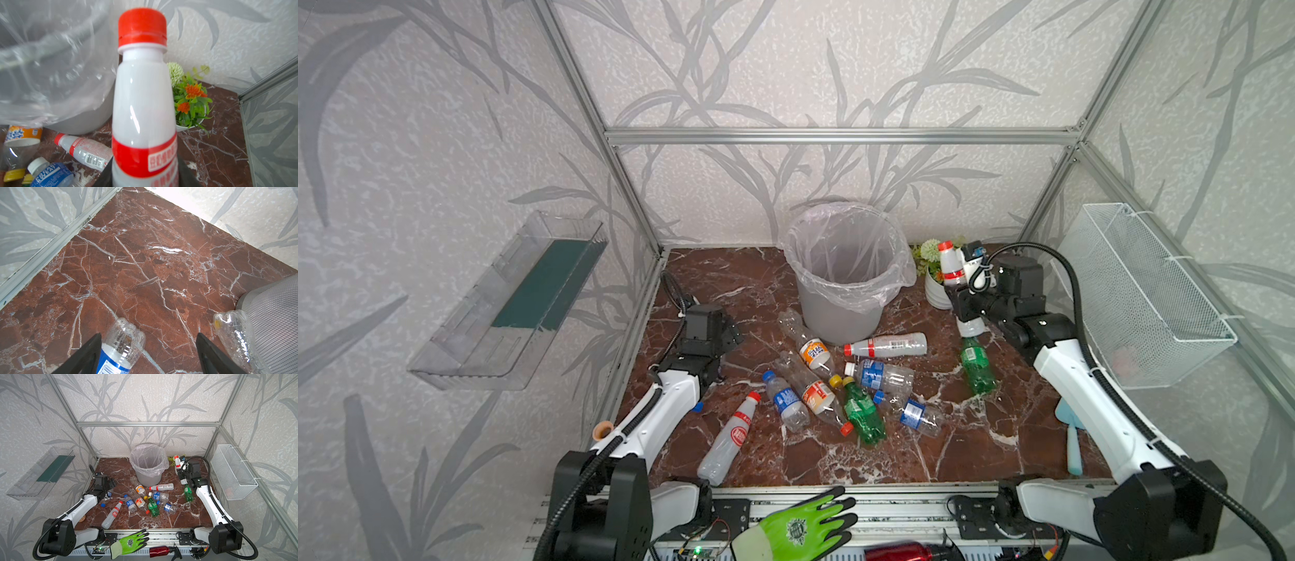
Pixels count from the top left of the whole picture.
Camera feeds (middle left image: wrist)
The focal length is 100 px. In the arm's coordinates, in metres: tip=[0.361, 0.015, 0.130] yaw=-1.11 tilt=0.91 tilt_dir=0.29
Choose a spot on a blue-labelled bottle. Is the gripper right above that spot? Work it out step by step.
Blue-labelled bottle: at (119, 345)
Spot straight below the gripper: (137, 336)
Error right in the picture: about -0.026 m
Error up in the picture: about -0.010 m
Picture right, in the arm's axes = (cos(yaw), sin(yaw)) = (cos(-1.11), sin(-1.11)) = (0.445, -0.896)
Picture up, in the arm's axes = (-sin(yaw), cos(yaw)) = (0.896, 0.445)
Move = error right * picture right + error up * picture up = -0.026 * (0.445, -0.896) + (-0.010) * (0.896, 0.445) = (-0.021, 0.019) m
Goal = tip + move = (0.361, 0.015) + (-0.021, 0.019) = (0.340, 0.034) m
Length of the move = sqrt((-0.021)^2 + 0.019^2) = 0.028 m
Lined up (within 0.02 m)? 0.028 >= 0.02, so no
